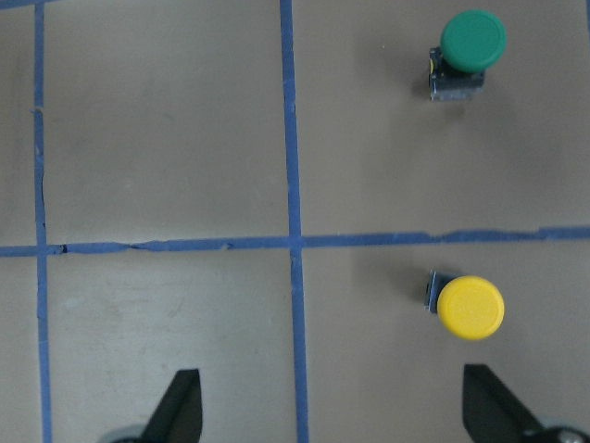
[request] If you measured from the camera, how much farther would the spot at 148,23 be than the spot at 524,350? In millimetres, please. Leave out the unit.
[reply] 60
[request] Depth order question: does the spot at 497,320 come after the spot at 135,211 going away from the camera? True or false?
[reply] False
[request] how far between the spot at 534,343 and the spot at 148,23
In millimetres, please. Leave out the unit.
[reply] 418
[request] How far is the spot at 534,343 from me, looking through this camera? In millimetres, please. Leave out the unit.
[reply] 326
[request] How far off is the spot at 549,100 from whoever took this picture? In millimetres, please. Leave out the unit.
[reply] 326
[request] the depth at the spot at 441,183? In millimetres, please. Leave out the unit.
[reply] 339
